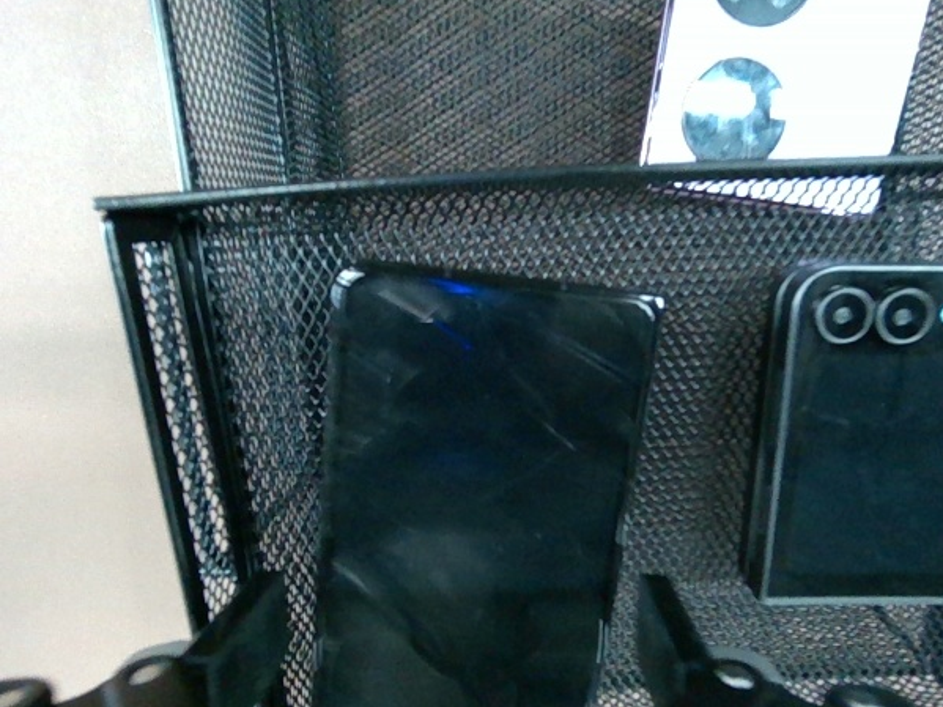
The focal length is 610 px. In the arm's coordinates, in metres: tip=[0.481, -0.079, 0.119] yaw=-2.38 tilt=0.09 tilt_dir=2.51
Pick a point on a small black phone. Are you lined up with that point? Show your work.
Small black phone: at (879, 492)
Where the gripper would land: (467, 591)
Gap right in the image ≈ 0.098 m
Gap up in the image ≈ 0.033 m
Image right, in the arm's axes = (cos(yaw), sin(yaw)) = (cos(-2.38), sin(-2.38)) = (-0.724, -0.690)
Image up, in the arm's axes = (-sin(yaw), cos(yaw)) = (0.690, -0.724)
Move = gap right × image right + gap up × image up = 0.098 × (-0.724, -0.690) + 0.033 × (0.690, -0.724) = (-0.048, -0.092) m
Goal = tip + move = (0.481, -0.079) + (-0.048, -0.092) = (0.433, -0.171) m
Length of the move = √((-0.048)² + (-0.092)²) = 0.104 m
Lined up (within 0.02 m)? 0.104 ≥ 0.02, so no
